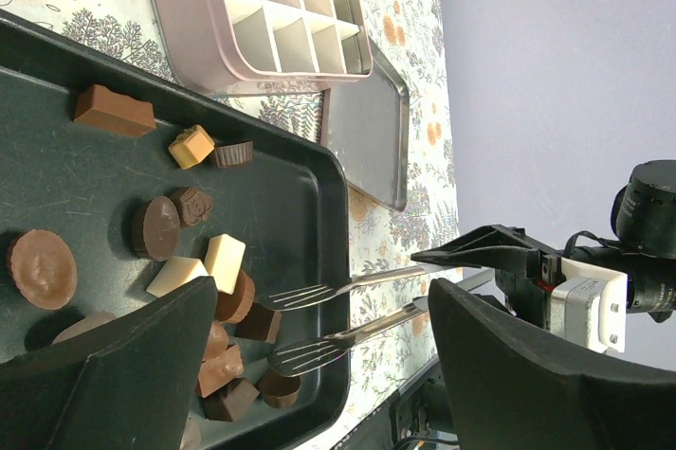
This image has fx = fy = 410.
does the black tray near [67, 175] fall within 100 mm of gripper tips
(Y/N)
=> N
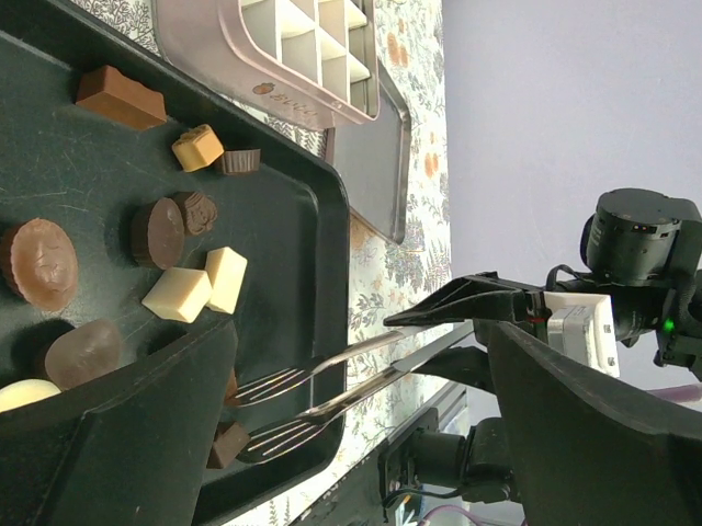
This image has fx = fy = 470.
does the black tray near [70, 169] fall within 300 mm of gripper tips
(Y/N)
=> Y
